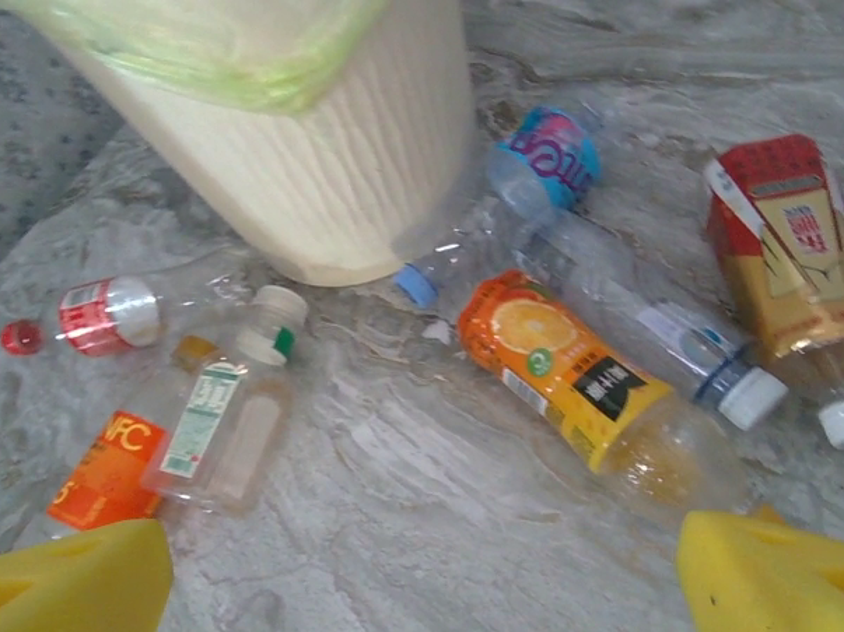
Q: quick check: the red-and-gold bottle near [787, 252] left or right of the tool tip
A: right
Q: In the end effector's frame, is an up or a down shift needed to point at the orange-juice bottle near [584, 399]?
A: down
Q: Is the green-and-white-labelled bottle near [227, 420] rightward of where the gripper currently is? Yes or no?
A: no
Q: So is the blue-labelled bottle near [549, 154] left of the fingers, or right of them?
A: right
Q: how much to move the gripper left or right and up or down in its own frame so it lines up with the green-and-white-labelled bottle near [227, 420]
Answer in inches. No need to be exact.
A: 5 left; 5 down
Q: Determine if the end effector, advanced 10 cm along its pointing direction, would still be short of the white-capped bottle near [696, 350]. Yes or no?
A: yes
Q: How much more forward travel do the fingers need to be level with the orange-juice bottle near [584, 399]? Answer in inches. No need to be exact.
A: 7
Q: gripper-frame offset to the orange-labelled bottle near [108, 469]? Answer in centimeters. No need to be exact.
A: 20 left; 15 down; 21 forward
